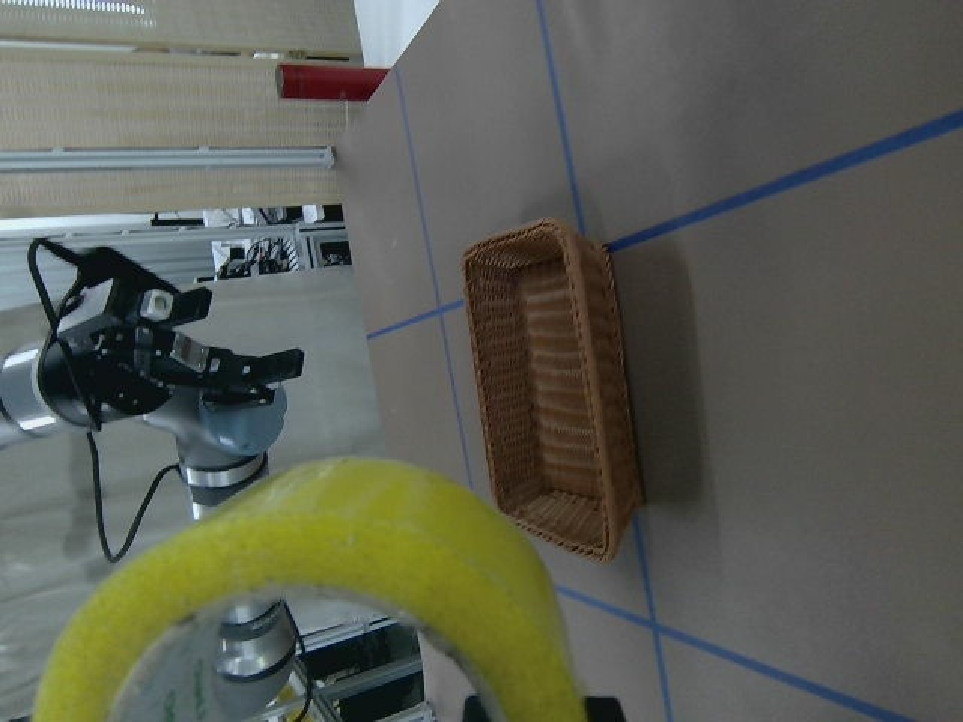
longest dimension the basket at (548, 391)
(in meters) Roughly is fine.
0.34 m

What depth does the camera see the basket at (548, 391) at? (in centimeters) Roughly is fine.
84 cm

